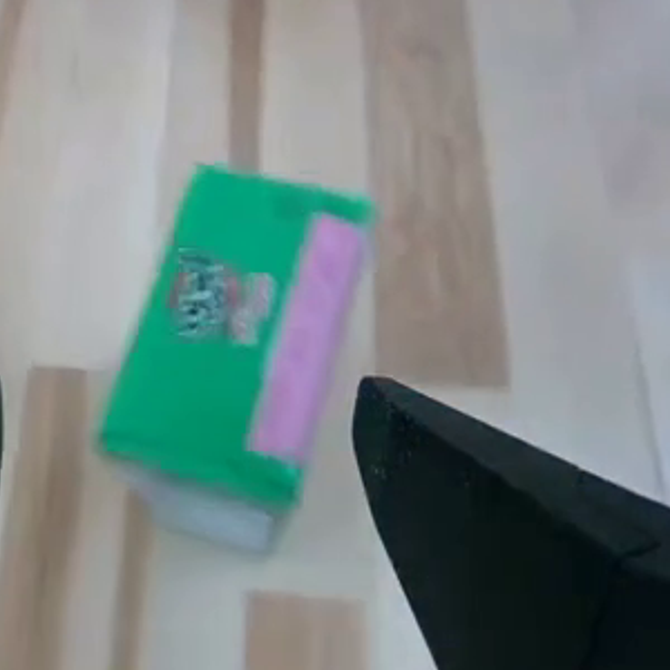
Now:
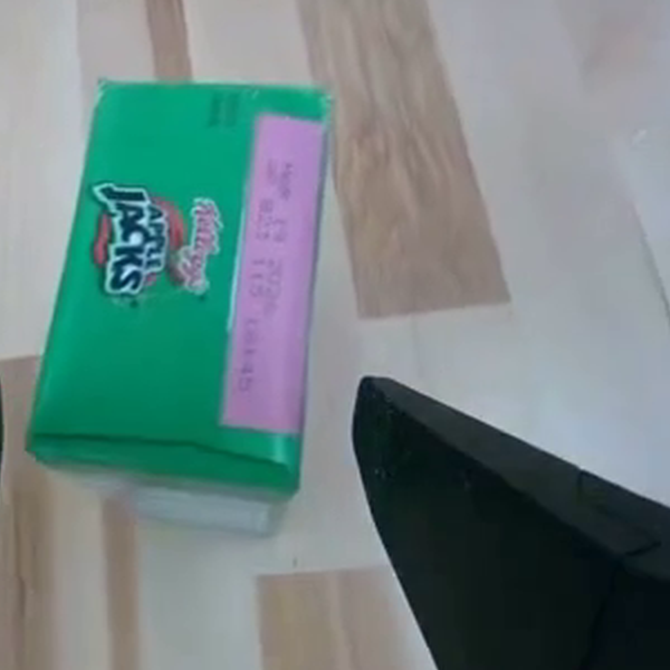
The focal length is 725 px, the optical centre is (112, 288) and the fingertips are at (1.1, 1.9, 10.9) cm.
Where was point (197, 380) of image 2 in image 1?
[232, 412]
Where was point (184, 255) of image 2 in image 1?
[239, 315]
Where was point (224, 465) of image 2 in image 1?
[240, 480]
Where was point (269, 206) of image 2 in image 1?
[313, 288]
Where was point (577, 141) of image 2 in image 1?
[594, 260]
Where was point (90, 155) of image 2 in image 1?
[175, 221]
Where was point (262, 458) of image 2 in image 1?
[273, 480]
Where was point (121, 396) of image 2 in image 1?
[174, 414]
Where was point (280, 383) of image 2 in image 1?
[299, 425]
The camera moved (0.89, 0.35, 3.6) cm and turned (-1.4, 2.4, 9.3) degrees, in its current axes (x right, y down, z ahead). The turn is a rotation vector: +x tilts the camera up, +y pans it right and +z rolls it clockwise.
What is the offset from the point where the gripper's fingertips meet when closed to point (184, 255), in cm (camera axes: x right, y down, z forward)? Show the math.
In image 1: (239, 315)
Lens distortion: small
Corrected for the turn = (239, 315) rotated by (1.4, -2.4, -9.3) degrees = (209, 279)
Parallax in x = 209 - 184 = 25 px
Pixels from centre = 209 - 112 = 97 px
Depth = (focal length * move right - pixels from centre * move ahead) / parallax = (725 * 0.89 - 97 * 3.6) / 25 = (645.25 - 349.2) / 25 = 296.05 / 25 = 11.8 cm
Right of the camera = (x - centre x) * depth / focal length = (184 - 112) * 11.8 / 725 = 1.2 cm
Down from the camera = (y - centre y) * depth / focal length = (255 - 288) * 11.8 / 725 = -0.5 cm
From the fingertips = (right, down, depth) - fingertips = (1.2, -0.5, 11.8) - (1.1, 1.9, 10.9) = (0.1, -2.4, 0.9) cm
Would closing now pinch that exact spot? no
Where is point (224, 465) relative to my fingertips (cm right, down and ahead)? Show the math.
In image 1: (240, 480)
Lens distortion: small
Corrected for the turn = (240, 480) rotated by (1.4, -2.4, -9.3) degrees = (236, 440)
Parallax in y = 440 - 465 = -25 px
Pixels from centre = 440 - 288 = 152 px
Depth = (focal length * move down - pixels from centre * move ahead) / parallax = (725 * 0.35 - 152 * 3.6) / (-25) = (253.75 - 547.2) / (-25) = -293.45 / (-25) = 11.7 cm
Right of the camera = (x - centre x) * depth / focal length = (224 - 112) * 11.7 / 725 = 1.8 cm
Down from the camera = (y - centre y) * depth / focal length = (465 - 288) * 11.7 / 725 = 2.9 cm
From the fingertips = (right, down, depth) - fingertips = (1.8, 2.9, 11.7) - (1.1, 1.9, 10.9) = (0.7, 1.0, 0.8) cm
Would closing now pinch that exact spot? maybe
